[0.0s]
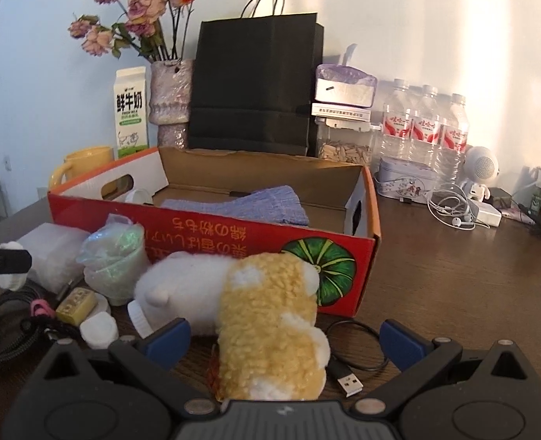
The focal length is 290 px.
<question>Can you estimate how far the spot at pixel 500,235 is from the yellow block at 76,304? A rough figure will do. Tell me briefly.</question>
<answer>About 0.58 m apart.</answer>
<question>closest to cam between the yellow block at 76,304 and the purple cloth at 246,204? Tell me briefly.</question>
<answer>The yellow block.</answer>
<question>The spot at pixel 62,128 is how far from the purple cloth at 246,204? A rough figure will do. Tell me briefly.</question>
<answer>Estimated: 1.01 m.</answer>
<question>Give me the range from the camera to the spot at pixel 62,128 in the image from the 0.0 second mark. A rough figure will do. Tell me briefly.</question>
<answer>0.86 m from the camera.</answer>
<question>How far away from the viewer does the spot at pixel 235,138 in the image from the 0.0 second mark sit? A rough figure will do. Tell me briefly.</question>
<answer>Approximately 0.57 m.</answer>
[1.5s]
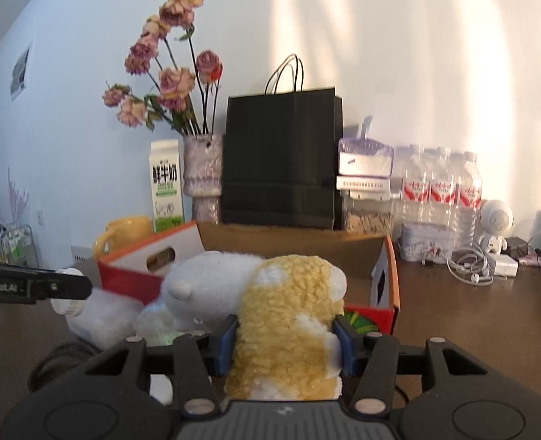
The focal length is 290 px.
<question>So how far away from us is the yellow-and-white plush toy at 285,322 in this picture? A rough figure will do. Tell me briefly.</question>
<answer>The yellow-and-white plush toy at 285,322 sits about 0.11 m away.</answer>
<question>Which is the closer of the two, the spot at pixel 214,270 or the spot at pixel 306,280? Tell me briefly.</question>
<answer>The spot at pixel 306,280 is the nearer one.</answer>
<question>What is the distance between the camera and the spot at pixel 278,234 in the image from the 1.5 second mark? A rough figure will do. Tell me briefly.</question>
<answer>Somewhere near 0.46 m.</answer>
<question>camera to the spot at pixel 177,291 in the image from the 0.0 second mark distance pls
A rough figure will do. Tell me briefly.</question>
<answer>0.16 m or so.</answer>
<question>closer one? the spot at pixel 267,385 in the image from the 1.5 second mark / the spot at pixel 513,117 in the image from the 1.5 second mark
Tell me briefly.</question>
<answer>The spot at pixel 267,385 in the image from the 1.5 second mark is closer.</answer>
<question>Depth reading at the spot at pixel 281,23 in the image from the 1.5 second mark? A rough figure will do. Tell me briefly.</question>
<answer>It's 0.63 m away.</answer>
